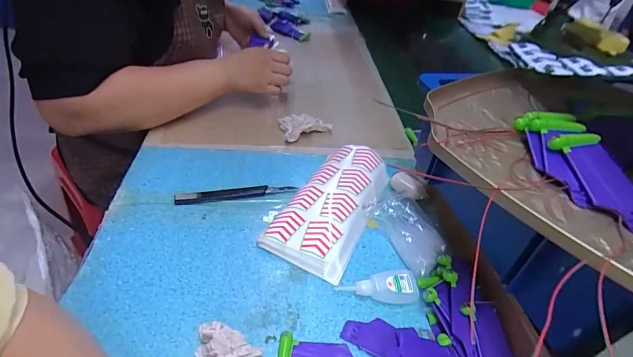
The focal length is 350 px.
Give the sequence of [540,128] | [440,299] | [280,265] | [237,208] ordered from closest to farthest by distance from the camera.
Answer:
1. [540,128]
2. [440,299]
3. [280,265]
4. [237,208]

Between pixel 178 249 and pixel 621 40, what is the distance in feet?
3.998

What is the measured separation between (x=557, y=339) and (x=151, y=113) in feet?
1.876

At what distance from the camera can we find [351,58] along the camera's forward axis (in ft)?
2.910

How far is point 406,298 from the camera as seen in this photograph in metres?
0.382

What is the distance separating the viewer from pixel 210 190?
1.543 ft

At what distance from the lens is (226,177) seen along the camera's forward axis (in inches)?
19.49

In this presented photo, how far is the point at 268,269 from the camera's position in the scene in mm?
399

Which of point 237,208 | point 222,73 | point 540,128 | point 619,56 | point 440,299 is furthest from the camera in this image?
point 619,56

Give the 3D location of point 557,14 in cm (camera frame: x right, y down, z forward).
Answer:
(67.0, -45.6, 100.5)

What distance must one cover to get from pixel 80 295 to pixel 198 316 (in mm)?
121

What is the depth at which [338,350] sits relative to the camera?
340 millimetres

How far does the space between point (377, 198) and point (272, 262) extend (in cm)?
16.3

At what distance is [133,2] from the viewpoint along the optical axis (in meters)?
0.437

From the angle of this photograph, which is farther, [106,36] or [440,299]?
[106,36]

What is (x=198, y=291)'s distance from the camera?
369 millimetres

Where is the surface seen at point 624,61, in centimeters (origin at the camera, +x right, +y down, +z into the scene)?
(87.4, -33.3, 103.3)

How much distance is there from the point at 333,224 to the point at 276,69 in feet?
1.040

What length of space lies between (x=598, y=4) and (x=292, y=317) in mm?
1718

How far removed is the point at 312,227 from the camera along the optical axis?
16.57 inches

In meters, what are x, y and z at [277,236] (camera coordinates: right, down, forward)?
(-0.046, 0.067, 0.414)

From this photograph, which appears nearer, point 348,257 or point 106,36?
point 348,257

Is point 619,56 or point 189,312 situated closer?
point 189,312
